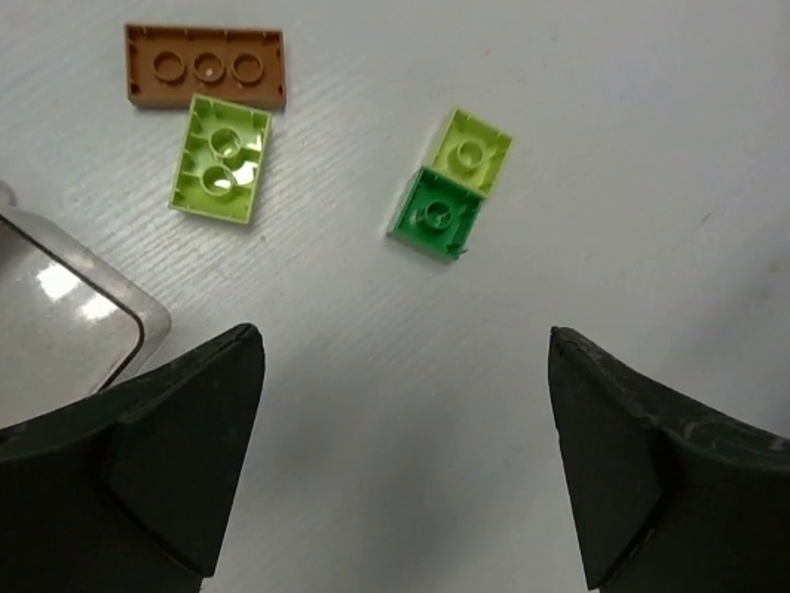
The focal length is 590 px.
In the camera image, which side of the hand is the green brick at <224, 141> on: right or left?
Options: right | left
left
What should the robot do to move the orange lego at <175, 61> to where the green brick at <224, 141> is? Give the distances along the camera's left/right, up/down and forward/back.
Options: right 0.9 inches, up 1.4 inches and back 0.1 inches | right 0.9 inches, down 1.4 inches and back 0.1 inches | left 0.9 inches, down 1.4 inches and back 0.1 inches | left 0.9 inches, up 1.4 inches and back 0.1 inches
right 0.9 inches, down 1.4 inches and back 0.1 inches
